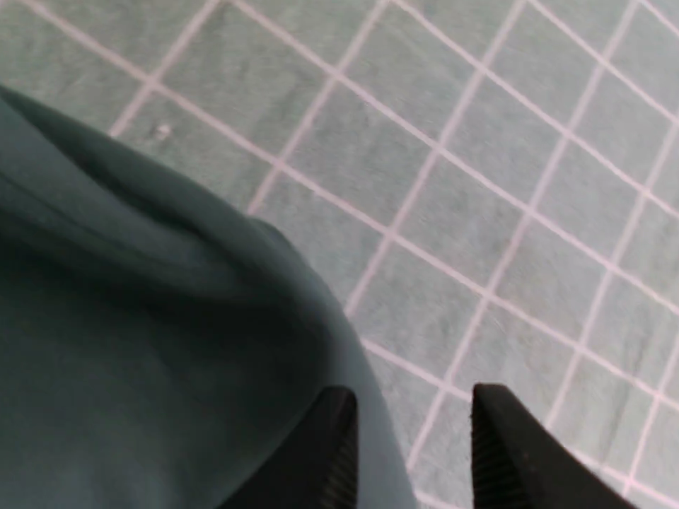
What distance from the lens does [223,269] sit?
201mm

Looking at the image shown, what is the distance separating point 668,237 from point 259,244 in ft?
0.604

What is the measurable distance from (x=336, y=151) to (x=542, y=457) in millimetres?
159

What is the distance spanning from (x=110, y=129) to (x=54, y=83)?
2.0 centimetres

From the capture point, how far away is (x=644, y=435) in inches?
10.32

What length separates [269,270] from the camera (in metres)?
0.207

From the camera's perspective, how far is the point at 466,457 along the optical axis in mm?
235

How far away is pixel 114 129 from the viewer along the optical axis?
204mm

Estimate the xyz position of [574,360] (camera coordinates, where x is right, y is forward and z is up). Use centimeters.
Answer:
(9.6, 25.4, -4.3)

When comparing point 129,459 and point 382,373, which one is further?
point 382,373

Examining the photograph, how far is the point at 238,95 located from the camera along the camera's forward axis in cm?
21.8

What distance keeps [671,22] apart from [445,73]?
0.404ft

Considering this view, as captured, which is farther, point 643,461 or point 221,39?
point 643,461

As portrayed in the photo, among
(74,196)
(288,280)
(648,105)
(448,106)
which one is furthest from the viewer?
(648,105)

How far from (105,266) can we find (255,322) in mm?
47

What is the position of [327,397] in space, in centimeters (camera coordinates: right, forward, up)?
(-0.2, 10.8, -2.4)

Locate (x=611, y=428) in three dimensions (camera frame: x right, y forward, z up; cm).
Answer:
(11.2, 25.7, -7.2)

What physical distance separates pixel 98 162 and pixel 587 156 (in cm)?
18.8

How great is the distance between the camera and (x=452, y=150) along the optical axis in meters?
0.243

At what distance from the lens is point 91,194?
0.614ft

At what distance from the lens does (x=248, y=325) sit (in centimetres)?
20.5

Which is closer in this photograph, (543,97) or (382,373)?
(382,373)

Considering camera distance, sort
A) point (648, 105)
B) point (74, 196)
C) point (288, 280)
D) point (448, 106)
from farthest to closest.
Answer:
point (648, 105), point (448, 106), point (288, 280), point (74, 196)
